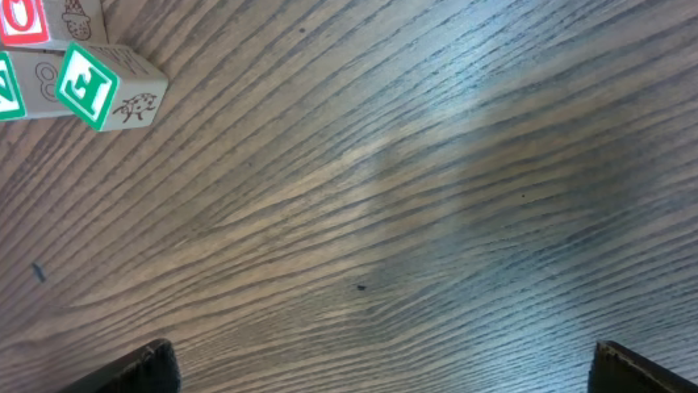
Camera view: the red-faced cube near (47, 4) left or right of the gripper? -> Left
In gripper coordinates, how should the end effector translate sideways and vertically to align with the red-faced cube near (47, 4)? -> Left 14.7 centimetres, up 7.5 centimetres
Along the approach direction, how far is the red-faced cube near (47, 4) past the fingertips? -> ~13.3 centimetres
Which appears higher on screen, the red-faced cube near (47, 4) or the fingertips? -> The red-faced cube near (47, 4)
